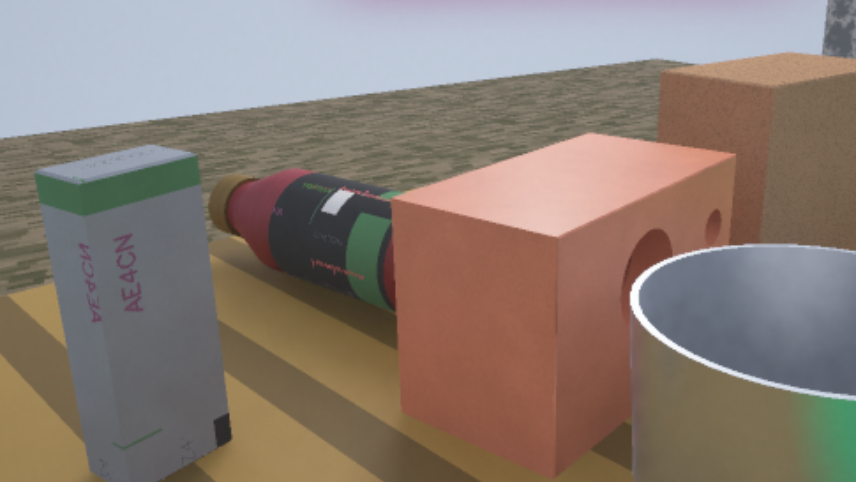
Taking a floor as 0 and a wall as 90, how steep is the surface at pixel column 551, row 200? 0°
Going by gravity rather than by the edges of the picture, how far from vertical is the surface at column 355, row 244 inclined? 22°
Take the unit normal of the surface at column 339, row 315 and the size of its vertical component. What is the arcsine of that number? 90°
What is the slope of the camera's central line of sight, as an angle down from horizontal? 19°
